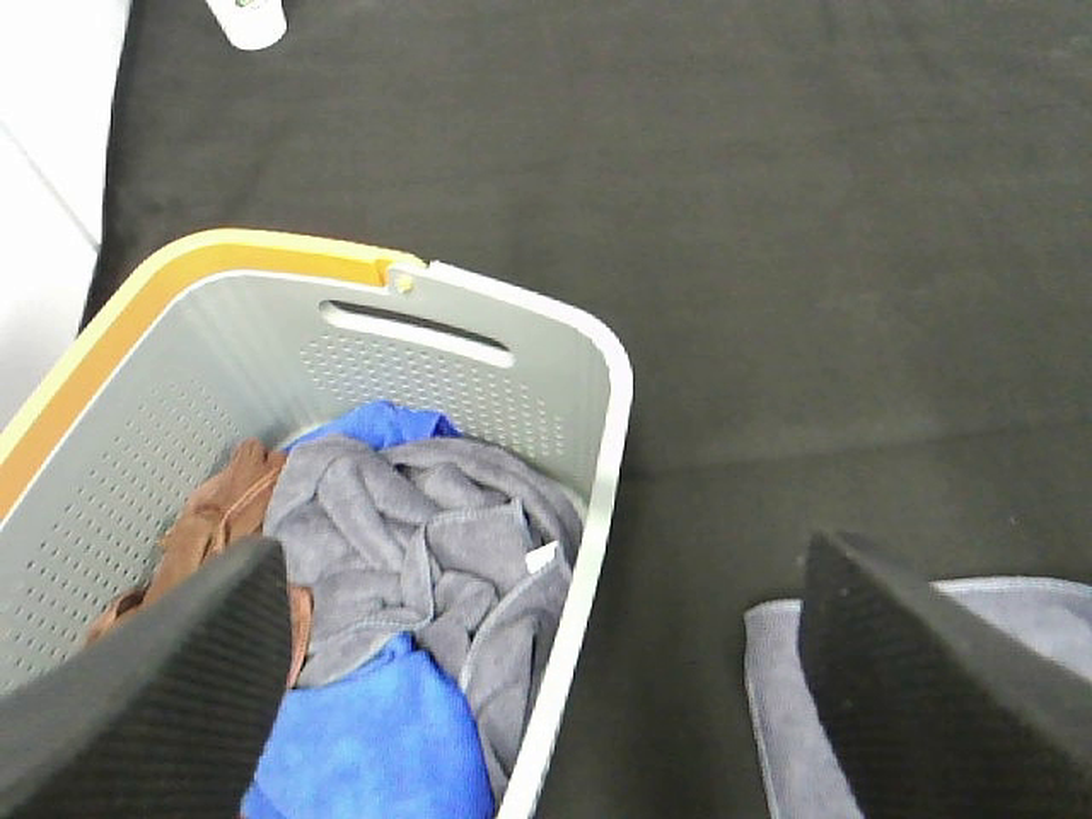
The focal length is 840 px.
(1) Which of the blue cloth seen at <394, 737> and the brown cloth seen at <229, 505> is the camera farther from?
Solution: The brown cloth.
